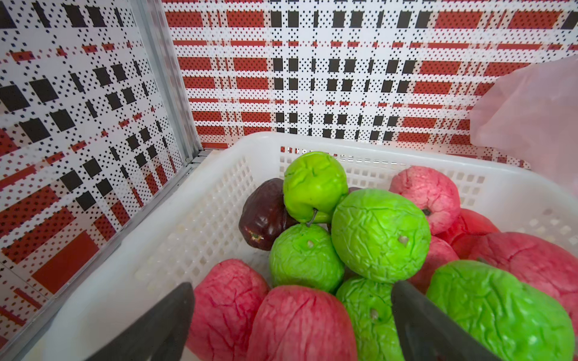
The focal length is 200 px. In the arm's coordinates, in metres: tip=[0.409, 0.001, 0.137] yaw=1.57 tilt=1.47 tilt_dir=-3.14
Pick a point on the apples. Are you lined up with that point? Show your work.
Apples: at (380, 235)
Where the gripper would land if lowered vertically: (292, 330)
Error right in the image ≈ 0.062 m
Error up in the image ≈ 0.044 m
Image right, in the arm's axes = (cos(yaw), sin(yaw)) = (cos(1.57), sin(1.57)) = (0.001, 1.000)
Image up, in the arm's axes = (-sin(yaw), cos(yaw)) = (-1.000, 0.001)
Move = error right · image right + error up · image up = 0.062 · (0.001, 1.000) + 0.044 · (-1.000, 0.001) = (-0.044, 0.062) m
Target = tip + move = (0.409, 0.001) + (-0.044, 0.062) = (0.365, 0.063) m
Distance to move = √((-0.044)² + 0.062²) = 0.076 m
Lined up (within 0.02 m)? 0.076 ≥ 0.02, so no
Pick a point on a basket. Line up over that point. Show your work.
Basket: at (219, 200)
Where the gripper would land if lowered vertically: (292, 330)
Error right in the image ≈ -0.079 m
Error up in the image ≈ 0.122 m
Image right, in the arm's axes = (cos(yaw), sin(yaw)) = (cos(1.57), sin(1.57)) = (0.001, 1.000)
Image up, in the arm's axes = (-sin(yaw), cos(yaw)) = (-1.000, 0.001)
Move = error right · image right + error up · image up = -0.079 · (0.001, 1.000) + 0.122 · (-1.000, 0.001) = (-0.122, -0.079) m
Target = tip + move = (0.409, 0.001) + (-0.122, -0.079) = (0.287, -0.078) m
Distance to move = √((-0.122)² + (-0.079)²) = 0.145 m
Lined up before moving (within 0.02 m)? 0.145 ≥ 0.02, so no
